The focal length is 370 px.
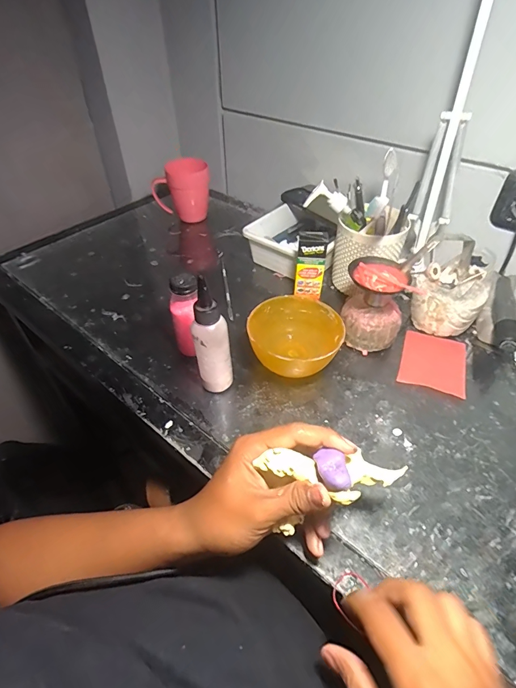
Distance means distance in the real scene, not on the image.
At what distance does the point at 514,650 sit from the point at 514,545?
7.8 cm

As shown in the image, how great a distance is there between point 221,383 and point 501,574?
309 millimetres

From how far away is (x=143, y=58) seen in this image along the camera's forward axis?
2.281 feet

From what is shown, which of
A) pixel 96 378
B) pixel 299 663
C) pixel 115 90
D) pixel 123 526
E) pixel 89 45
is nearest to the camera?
pixel 299 663

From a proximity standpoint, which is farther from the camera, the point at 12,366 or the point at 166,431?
the point at 12,366

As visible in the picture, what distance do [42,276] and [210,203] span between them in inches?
13.80

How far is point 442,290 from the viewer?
46.9 centimetres

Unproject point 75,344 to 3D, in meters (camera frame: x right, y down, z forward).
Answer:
(-0.244, 0.000, 0.500)

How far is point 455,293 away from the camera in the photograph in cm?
45.8

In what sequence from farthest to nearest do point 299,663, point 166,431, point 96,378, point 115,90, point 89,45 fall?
1. point 115,90
2. point 89,45
3. point 96,378
4. point 166,431
5. point 299,663

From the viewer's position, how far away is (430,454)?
15.13 inches

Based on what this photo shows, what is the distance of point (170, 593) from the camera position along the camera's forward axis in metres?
0.307

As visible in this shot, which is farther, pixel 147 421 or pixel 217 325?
pixel 147 421

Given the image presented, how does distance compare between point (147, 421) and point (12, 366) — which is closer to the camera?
point (147, 421)

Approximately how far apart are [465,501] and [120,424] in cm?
78.7

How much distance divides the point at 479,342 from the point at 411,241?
17.0cm

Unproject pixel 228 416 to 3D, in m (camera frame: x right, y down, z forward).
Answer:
(-0.033, 0.082, 0.419)

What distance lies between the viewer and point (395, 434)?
40.1cm

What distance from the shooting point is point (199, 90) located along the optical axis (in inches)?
31.77

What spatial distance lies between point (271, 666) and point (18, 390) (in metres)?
0.830

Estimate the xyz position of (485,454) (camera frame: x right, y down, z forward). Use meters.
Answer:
(0.234, 0.113, 0.384)

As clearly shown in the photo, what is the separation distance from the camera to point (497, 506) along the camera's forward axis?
348 mm

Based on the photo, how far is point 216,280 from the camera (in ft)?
1.899
